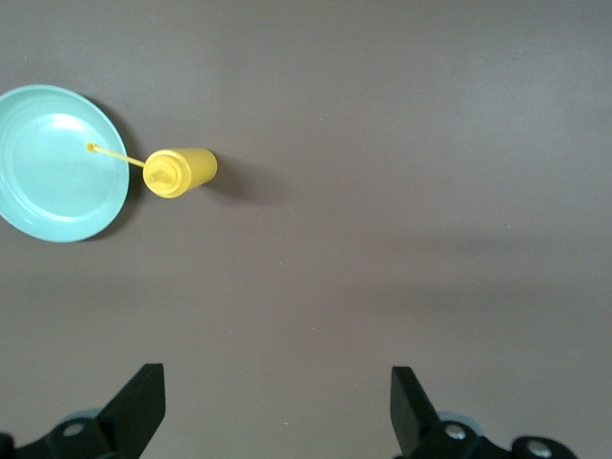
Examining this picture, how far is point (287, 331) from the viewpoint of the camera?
574 mm

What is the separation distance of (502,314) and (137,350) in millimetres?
550

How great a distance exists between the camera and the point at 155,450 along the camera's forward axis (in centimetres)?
62.2

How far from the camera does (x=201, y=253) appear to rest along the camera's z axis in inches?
21.53

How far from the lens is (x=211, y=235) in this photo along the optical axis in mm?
541

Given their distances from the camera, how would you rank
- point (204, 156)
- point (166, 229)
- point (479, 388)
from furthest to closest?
point (479, 388), point (166, 229), point (204, 156)

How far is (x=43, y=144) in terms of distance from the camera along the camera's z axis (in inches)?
19.93

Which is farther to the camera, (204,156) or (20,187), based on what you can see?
(20,187)

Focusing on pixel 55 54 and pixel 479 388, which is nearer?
pixel 55 54

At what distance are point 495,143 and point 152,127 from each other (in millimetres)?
455

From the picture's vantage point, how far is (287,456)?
24.59 inches

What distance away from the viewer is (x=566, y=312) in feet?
1.864

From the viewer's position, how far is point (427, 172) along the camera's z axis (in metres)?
0.523

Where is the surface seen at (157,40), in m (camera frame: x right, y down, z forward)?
(-0.187, -0.238, 0.486)

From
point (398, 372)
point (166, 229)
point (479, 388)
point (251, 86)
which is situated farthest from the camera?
point (479, 388)

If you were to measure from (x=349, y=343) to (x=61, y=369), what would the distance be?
444mm

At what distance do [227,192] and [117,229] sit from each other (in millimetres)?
166

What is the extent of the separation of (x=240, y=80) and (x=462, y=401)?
22.72 inches

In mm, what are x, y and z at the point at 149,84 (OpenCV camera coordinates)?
(-201, -187, 497)

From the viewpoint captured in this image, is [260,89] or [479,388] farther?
[479,388]

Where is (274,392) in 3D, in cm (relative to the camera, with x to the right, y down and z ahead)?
(-4.9, 25.4, 59.7)

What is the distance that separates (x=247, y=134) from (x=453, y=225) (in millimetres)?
308

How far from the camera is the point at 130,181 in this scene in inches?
20.66
